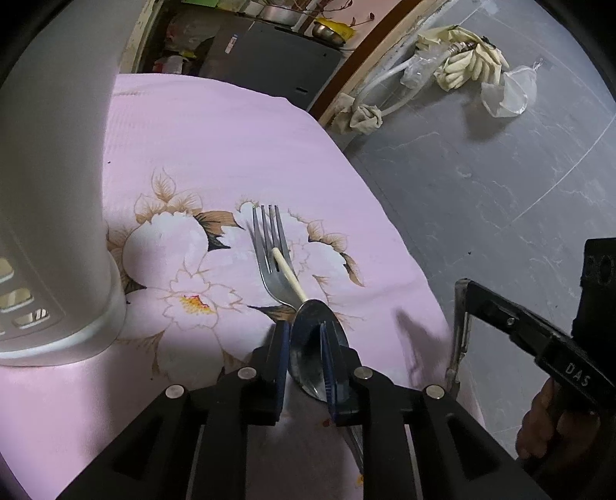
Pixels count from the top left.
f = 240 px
- the fork at column 268, row 256 distance from viewpoint: 153 mm
- range to the cloth at column 216, row 146: 186 mm
- the point at column 330, row 222 depth: 219 mm
- measured depth of the point at column 262, row 100: 295 mm
- depth to the point at column 409, row 195: 686 mm
